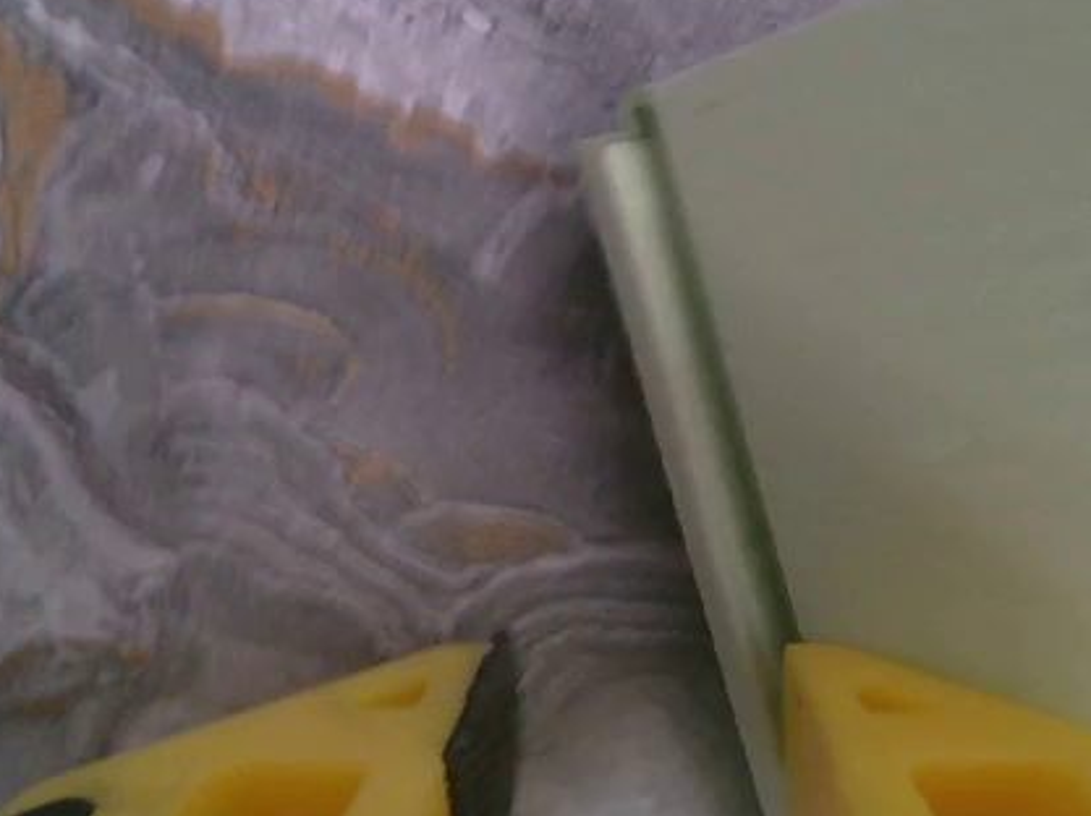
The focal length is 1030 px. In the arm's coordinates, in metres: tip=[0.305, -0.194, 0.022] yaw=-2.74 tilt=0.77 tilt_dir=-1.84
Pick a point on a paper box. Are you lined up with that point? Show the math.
Paper box: at (1081, 291)
Going straight down, the gripper lands at: (589, 685)
Gap right in the picture ≈ 0.016 m
Gap up in the picture ≈ 0.035 m
Picture right, in the arm's axes = (cos(yaw), sin(yaw)) = (cos(-2.74), sin(-2.74)) = (-0.920, -0.391)
Picture up, in the arm's axes = (-sin(yaw), cos(yaw)) = (0.391, -0.920)
Move = gap right × picture right + gap up × picture up = 0.016 × (-0.920, -0.391) + 0.035 × (0.391, -0.920) = (-0.001, -0.038) m
Goal = tip + move = (0.305, -0.194) + (-0.001, -0.038) = (0.304, -0.232) m
Length of the move = √((-0.001)² + (-0.038)²) = 0.038 m
Lined up (within 0.02 m)? 0.038 ≥ 0.02, so no
